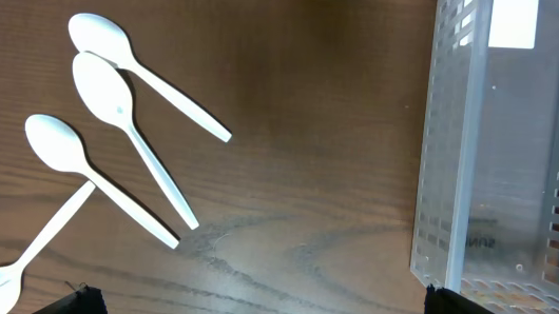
**Want the white handle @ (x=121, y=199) closer to the image centre? Push it from which side, left or right?**
left

**If I rotate the picture 270 degrees clockwise, is the gripper above or below the white handle?**
above

